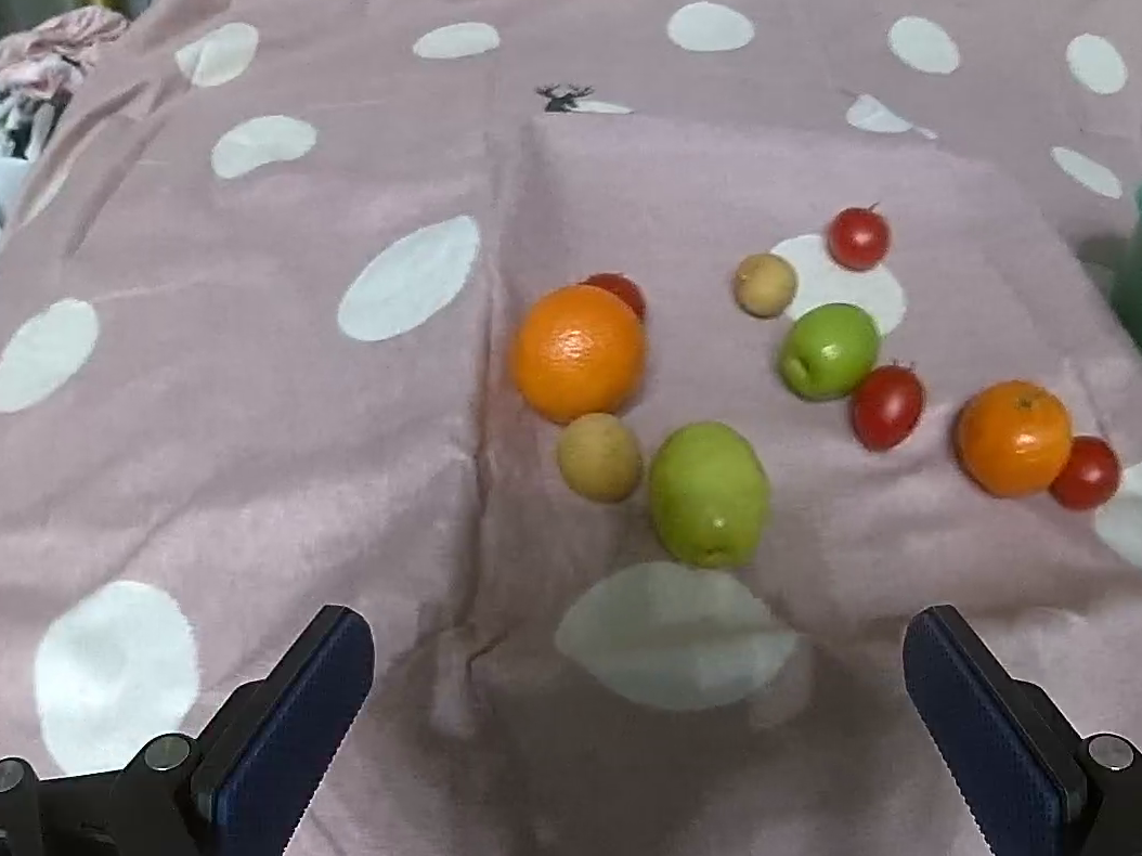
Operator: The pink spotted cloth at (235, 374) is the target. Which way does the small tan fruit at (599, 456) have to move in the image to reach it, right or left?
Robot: Left.
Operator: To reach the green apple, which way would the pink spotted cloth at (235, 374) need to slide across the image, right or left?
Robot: Right.
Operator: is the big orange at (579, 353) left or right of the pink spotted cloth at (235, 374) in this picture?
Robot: Right.
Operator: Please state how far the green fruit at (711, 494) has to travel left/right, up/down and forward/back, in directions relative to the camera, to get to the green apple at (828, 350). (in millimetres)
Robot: Right: 48 mm; up: 46 mm; forward: 47 mm.
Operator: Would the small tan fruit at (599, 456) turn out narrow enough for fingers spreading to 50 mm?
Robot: Yes.
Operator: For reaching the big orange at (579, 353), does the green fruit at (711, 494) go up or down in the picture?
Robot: Up.
